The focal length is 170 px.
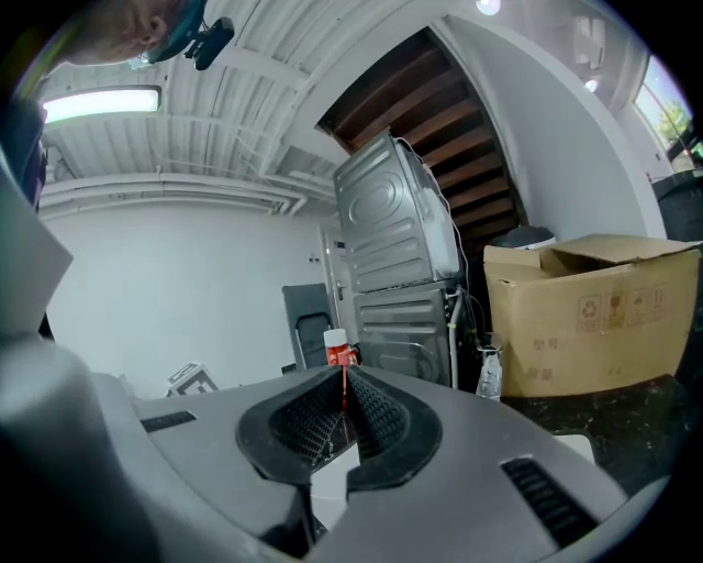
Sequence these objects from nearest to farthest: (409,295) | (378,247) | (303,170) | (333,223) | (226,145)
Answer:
(409,295)
(378,247)
(226,145)
(303,170)
(333,223)

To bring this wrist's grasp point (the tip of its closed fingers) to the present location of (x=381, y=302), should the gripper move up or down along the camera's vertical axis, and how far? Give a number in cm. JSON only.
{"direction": "down", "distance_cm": 5.6}

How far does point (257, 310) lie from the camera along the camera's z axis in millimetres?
1782

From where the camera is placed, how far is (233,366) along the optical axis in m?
1.476

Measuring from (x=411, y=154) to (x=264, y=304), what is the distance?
200.8 centimetres

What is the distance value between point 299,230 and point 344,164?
1603mm

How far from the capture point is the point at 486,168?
1.113 m

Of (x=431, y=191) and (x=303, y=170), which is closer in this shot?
(x=431, y=191)

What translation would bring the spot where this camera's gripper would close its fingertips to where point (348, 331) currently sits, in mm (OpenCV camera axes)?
(-20, 743, 2449)

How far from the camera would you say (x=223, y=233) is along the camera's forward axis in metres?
1.663

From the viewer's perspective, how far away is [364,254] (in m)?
0.876

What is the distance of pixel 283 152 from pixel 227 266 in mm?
1372

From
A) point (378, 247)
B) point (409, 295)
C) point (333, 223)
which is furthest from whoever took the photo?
point (333, 223)

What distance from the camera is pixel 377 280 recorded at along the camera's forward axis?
829 mm

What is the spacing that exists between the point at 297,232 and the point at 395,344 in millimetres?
2111

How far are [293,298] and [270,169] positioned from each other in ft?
4.908

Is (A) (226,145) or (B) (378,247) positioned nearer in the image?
(B) (378,247)

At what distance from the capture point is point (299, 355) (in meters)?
1.864

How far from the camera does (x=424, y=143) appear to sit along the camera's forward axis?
115.9 centimetres

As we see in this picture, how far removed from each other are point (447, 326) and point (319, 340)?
174.3 cm

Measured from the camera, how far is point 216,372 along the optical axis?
135.3cm

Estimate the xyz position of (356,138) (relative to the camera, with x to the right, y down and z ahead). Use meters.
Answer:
(0.058, -1.389, 1.317)

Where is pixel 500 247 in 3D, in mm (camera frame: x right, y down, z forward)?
(676, -150, 592)

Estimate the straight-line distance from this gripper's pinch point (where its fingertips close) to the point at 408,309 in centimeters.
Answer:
66.8

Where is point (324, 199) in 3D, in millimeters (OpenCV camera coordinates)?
(-379, -1196, 2276)

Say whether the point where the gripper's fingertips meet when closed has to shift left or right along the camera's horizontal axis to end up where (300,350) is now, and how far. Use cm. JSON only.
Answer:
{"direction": "left", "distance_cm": 59.6}
